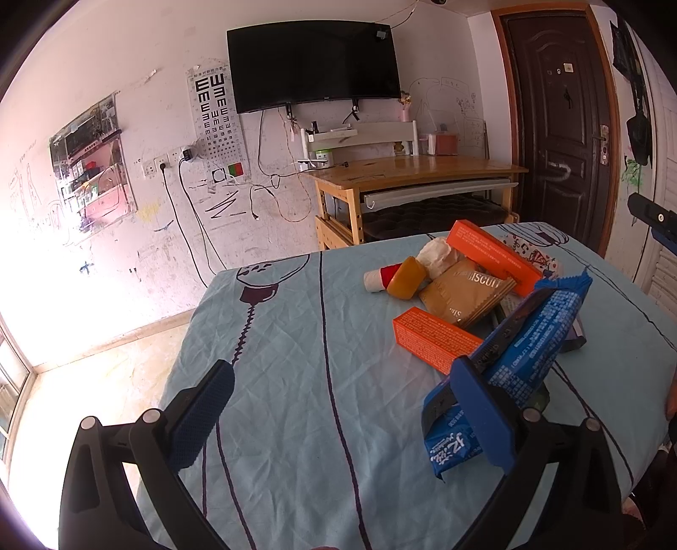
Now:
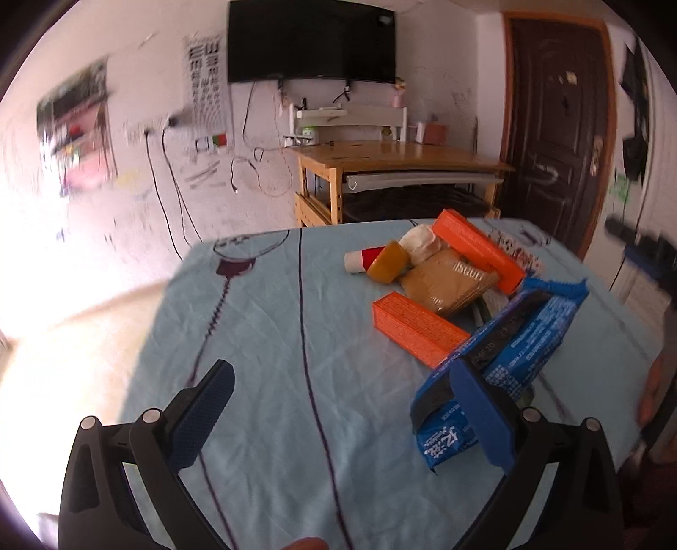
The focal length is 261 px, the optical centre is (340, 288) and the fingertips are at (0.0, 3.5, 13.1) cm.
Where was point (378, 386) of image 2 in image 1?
[400, 400]
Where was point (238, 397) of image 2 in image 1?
[263, 417]
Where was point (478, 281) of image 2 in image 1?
[494, 288]
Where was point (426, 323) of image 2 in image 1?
[445, 335]
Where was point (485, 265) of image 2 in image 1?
[502, 272]
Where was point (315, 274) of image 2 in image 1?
[337, 296]
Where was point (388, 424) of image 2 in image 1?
[411, 438]
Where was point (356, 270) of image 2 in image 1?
[376, 288]
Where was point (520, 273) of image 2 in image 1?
[537, 276]
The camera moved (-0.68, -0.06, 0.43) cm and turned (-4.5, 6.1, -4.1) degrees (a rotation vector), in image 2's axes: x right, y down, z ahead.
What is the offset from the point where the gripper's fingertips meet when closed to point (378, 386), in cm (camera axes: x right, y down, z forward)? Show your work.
Match in image 1: (400, 400)
Lens distortion: too large to triangulate
Estimated depth ≈ 15.8 cm
Right of the camera ≈ 2.4 cm
Down from the camera ≈ 6.3 cm
From the fingertips = (right, down, depth) − fingertips = (2.4, 6.3, 15.8) − (0.0, 3.5, 13.1) = (2.4, 2.8, 2.7) cm
Between the fingers? no
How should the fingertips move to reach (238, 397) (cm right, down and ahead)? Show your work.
Match in image 1: (263, 417)
Lens distortion: too large to triangulate
Estimated depth ≈ 14.8 cm
Right of the camera ≈ -6.5 cm
Down from the camera ≈ 7.0 cm
From the fingertips = (right, down, depth) − fingertips = (-6.5, 7.0, 14.8) − (0.0, 3.5, 13.1) = (-6.5, 3.5, 1.7) cm
Between the fingers? no
